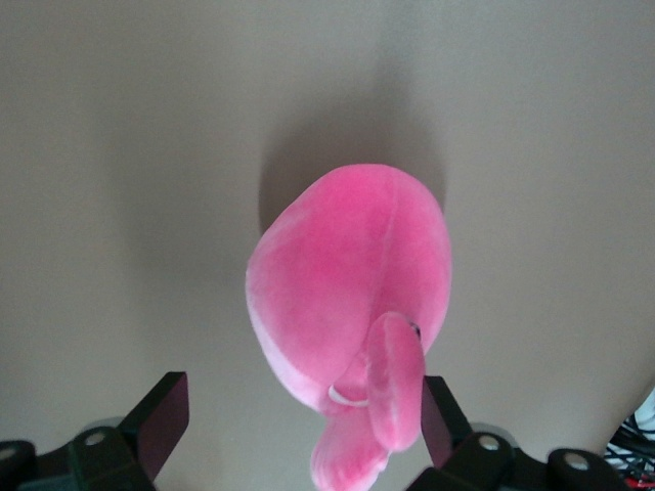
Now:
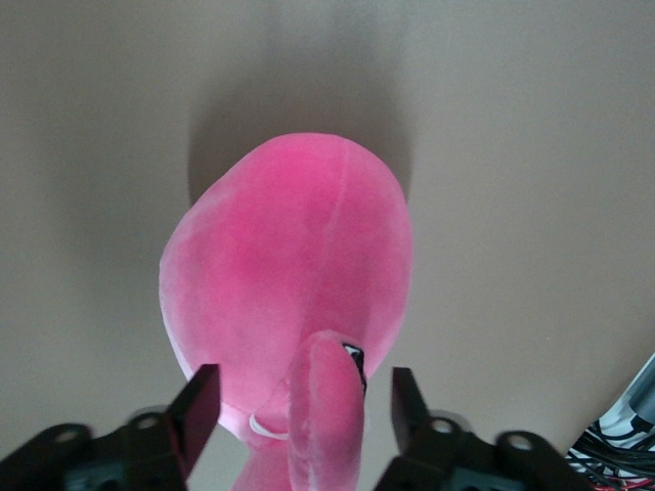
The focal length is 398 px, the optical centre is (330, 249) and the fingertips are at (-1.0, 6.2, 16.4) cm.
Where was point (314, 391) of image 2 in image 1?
[390, 350]
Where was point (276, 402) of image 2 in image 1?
[352, 373]
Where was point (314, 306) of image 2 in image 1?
[379, 297]
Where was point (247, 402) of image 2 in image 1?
[327, 375]
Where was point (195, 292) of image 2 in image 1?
[283, 290]
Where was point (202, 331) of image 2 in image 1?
[290, 321]
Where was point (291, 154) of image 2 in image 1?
[352, 182]
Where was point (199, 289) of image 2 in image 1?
[286, 289]
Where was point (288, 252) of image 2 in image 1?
[356, 256]
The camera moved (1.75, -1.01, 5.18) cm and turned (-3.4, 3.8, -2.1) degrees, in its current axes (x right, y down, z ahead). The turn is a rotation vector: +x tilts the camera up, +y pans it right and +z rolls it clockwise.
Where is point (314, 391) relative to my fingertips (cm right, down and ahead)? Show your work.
In image 1: (390, 350)
Lens distortion: small
Without the rotation = (390, 350) rotated by (3.4, -3.8, 2.1) degrees = (359, 326)
Disparity in y = 326 - 391 = -65 px
Pixels from centre = 326 - 249 = 77 px
Depth = (focal length * move down - pixels from centre * move ahead) / disparity = (398 * (-1.01) - 77 * 5.18) / (-65) = (-401.98 - 398.86) / (-65) = -800.84 / (-65) = 12.3 cm
Right of the camera = (x - centre x) * depth / focal length = (314 - 330) * 12.3 / 398 = -0.5 cm
Down from the camera = (y - centre y) * depth / focal length = (391 - 249) * 12.3 / 398 = 4.4 cm
From the fingertips = (right, down, depth) - fingertips = (-0.5, 4.4, 12.3) - (-1.0, 6.2, 16.4) = (0.5, -1.8, -4.1) cm
Would the fingertips close on that exact spot? no
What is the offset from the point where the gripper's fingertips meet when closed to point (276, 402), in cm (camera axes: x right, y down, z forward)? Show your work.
In image 1: (352, 373)
Lens distortion: small
Without the rotation = (352, 373) rotated by (3.4, -3.8, 2.1) degrees = (321, 348)
Disparity in y = 348 - 402 = -54 px
Pixels from centre = 348 - 249 = 99 px
Depth = (focal length * move down - pixels from centre * move ahead) / disparity = (398 * (-1.01) - 99 * 5.18) / (-54) = (-401.98 - 512.82) / (-54) = -914.8 / (-54) = 16.9 cm
Right of the camera = (x - centre x) * depth / focal length = (276 - 330) * 16.9 / 398 = -2.3 cm
Down from the camera = (y - centre y) * depth / focal length = (402 - 249) * 16.9 / 398 = 6.5 cm
From the fingertips = (right, down, depth) - fingertips = (-2.3, 6.5, 16.9) - (-1.0, 6.2, 16.4) = (-1.3, 0.3, 0.5) cm
Would the fingertips close on that exact spot? yes
